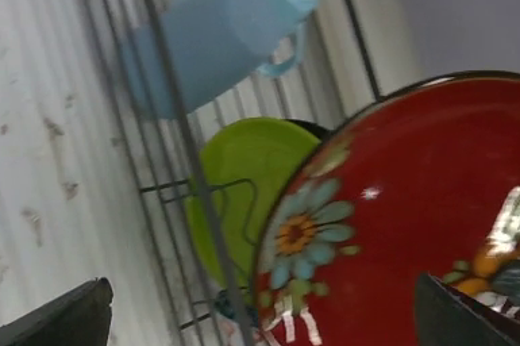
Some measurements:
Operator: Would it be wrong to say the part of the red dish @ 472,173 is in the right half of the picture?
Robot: No
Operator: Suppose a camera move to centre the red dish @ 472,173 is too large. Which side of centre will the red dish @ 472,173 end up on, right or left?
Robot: Left
